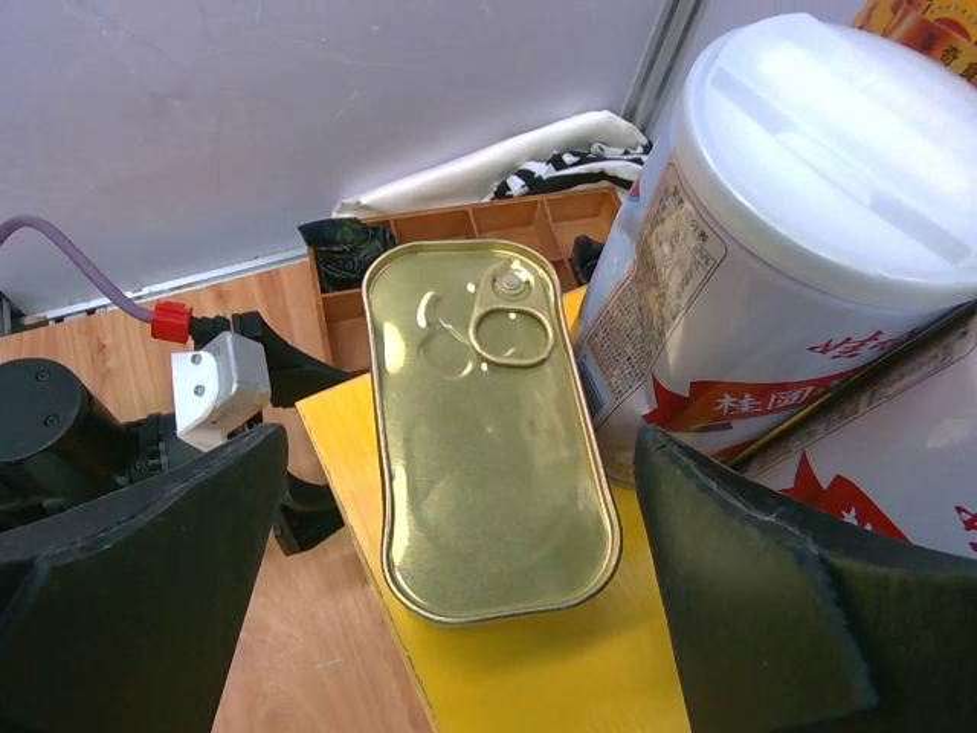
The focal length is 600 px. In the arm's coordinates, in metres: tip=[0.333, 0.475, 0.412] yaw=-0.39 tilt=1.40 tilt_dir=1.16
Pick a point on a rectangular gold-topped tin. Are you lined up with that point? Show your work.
Rectangular gold-topped tin: at (499, 523)
Going straight down, the gripper lands at: (458, 440)
Gap right in the image ≈ 0.011 m
Gap up in the image ≈ -0.021 m
Image right, in the arm's axes = (cos(yaw), sin(yaw)) = (cos(-0.39), sin(-0.39)) = (0.925, -0.380)
Image up, in the arm's axes = (-sin(yaw), cos(yaw)) = (0.380, 0.925)
Move = gap right × image right + gap up × image up = 0.011 × (0.925, -0.380) + (-0.021) × (0.380, 0.925) = (0.002, -0.024) m
Goal = tip + move = (0.333, 0.475) + (0.002, -0.024) = (0.335, 0.451) m
Distance to move = √(0.002² + (-0.024)²) = 0.024 m
Lined up (within 0.02 m)? 0.024 ≥ 0.02, so no
